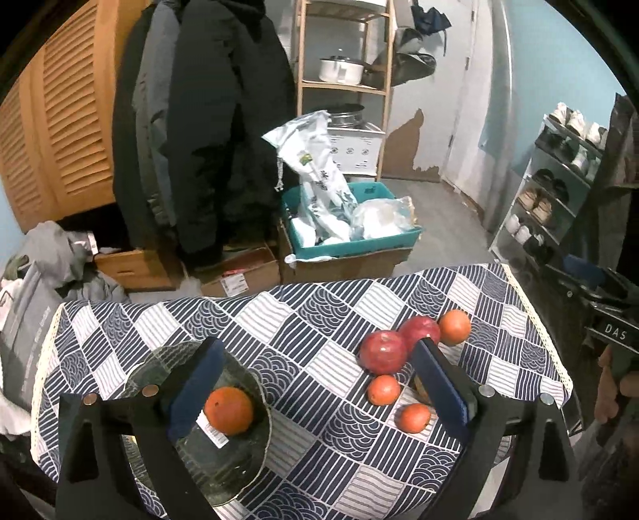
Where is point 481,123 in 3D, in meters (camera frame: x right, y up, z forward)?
(1.170, 1.046, 1.225)

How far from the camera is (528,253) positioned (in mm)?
898

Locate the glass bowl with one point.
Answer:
[256,452]

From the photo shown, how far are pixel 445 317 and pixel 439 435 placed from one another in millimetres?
205

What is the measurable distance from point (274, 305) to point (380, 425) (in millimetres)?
254

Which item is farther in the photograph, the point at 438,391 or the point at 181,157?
the point at 181,157

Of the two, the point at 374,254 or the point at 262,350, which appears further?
the point at 374,254

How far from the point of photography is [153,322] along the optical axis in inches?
14.12

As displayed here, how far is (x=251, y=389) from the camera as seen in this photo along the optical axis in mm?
285

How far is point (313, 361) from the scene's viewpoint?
1.131ft

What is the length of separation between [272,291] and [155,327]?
0.226 meters

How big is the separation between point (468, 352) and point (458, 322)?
76mm

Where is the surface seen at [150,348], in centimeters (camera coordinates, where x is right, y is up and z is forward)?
(-28.7, -13.5, 33.3)

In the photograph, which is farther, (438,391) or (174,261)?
(174,261)

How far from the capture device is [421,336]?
0.341 m

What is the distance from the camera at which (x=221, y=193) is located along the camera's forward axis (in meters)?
0.592

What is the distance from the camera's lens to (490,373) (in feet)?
1.133

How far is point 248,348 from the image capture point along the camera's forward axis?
0.363 meters
